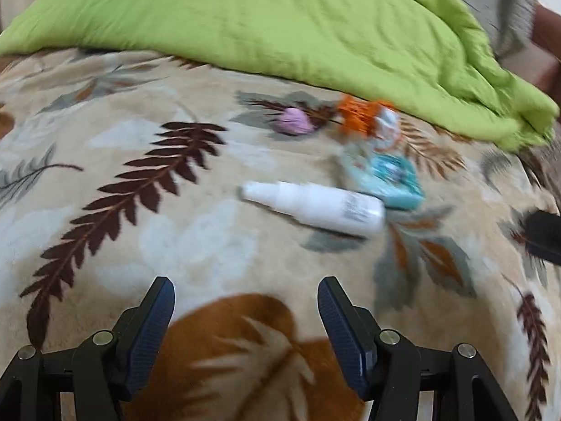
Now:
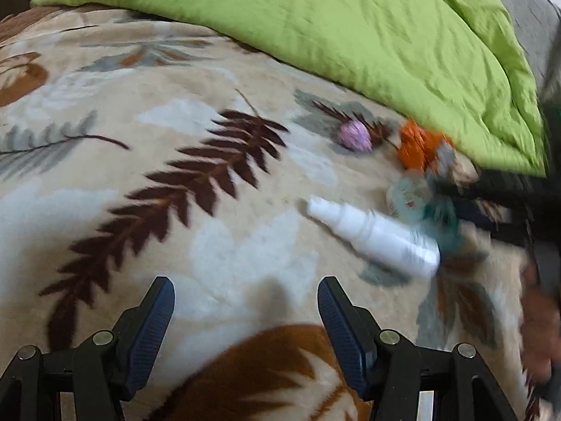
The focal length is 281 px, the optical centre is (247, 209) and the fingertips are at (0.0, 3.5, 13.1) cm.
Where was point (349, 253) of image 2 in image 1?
[293, 226]
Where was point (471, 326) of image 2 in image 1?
[441, 278]
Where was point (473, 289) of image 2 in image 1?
[441, 242]
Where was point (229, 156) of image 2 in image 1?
[170, 161]
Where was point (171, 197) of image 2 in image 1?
[121, 203]
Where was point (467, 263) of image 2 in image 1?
[430, 218]
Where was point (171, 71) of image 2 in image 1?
[115, 98]
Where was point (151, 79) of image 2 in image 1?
[98, 108]
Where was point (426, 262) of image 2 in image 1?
[370, 221]
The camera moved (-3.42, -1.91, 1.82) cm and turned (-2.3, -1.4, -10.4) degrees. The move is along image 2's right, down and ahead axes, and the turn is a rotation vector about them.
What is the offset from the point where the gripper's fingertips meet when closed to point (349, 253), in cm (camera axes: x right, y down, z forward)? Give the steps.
In image 1: (293, 226)
Lens distortion: too large to triangulate
Depth by eye ≈ 17.4 cm
Right of the camera ≈ 6.8 cm
Down from the camera ≈ 2.9 cm
From the fingertips = (right, down, depth) - fingertips = (6.8, 2.9, 17.4) - (0.0, 3.5, 13.1) = (6.8, -0.6, 4.3) cm
Is that point where the fingertips would close? no
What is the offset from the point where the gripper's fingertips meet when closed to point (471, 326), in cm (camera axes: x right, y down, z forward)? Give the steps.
In image 1: (441, 278)
Lens distortion: too large to triangulate
Depth by eye ≈ 15.6 cm
Right of the camera ≈ 18.0 cm
Down from the camera ≈ 9.3 cm
From the fingertips = (right, down, depth) - fingertips = (18.0, 9.3, 15.6) - (0.0, 3.5, 13.1) = (18.0, 5.8, 2.5) cm
Is that point where the fingertips would close? no
